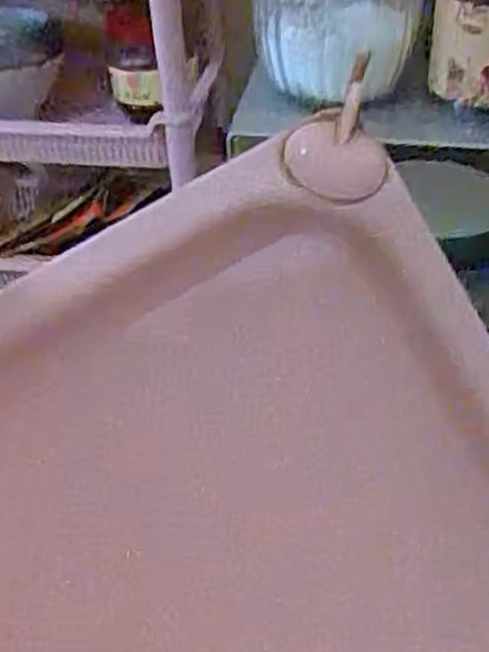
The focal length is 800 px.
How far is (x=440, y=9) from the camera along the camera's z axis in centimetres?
53.3

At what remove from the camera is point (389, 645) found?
1.112 feet

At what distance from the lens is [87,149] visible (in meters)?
0.746

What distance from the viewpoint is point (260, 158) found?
294 millimetres

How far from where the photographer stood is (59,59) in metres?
0.791

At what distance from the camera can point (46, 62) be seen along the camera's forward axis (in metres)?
0.788

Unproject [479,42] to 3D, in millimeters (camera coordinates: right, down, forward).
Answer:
(150, -178, 518)

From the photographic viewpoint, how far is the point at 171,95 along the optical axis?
78.3 cm

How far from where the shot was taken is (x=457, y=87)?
538mm

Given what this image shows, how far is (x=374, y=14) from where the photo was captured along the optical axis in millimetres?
546
